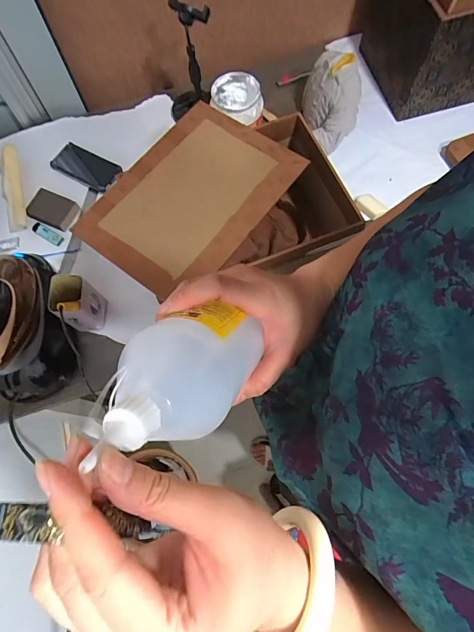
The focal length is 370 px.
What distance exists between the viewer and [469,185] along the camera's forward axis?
0.236m

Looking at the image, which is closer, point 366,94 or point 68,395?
point 68,395

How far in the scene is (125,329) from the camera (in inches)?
29.41

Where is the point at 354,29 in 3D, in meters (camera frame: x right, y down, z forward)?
(0.340, -0.831, 1.068)

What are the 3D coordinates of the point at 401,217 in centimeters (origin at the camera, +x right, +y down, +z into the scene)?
(12.1, -7.2, 27.1)

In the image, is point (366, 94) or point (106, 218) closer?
point (106, 218)

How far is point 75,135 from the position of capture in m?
1.008

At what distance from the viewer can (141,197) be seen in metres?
0.616

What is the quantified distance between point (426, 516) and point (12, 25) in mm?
1001

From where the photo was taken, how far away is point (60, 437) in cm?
89.2

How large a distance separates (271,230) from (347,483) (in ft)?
2.020

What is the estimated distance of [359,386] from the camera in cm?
23.7

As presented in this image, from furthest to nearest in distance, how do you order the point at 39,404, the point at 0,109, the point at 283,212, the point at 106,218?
the point at 0,109 > the point at 283,212 > the point at 39,404 > the point at 106,218

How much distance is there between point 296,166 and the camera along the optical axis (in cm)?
59.6

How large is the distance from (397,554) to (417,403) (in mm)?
79

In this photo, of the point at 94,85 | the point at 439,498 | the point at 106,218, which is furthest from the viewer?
the point at 94,85

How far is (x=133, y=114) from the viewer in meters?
0.986

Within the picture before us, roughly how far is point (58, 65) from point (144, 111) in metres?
0.235

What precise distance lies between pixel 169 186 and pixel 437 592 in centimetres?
62.0

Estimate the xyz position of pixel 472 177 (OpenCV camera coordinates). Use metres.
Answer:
(0.153, -0.090, 0.239)

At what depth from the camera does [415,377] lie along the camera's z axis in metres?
0.201

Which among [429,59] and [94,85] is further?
[94,85]

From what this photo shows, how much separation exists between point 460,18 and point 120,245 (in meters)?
0.780
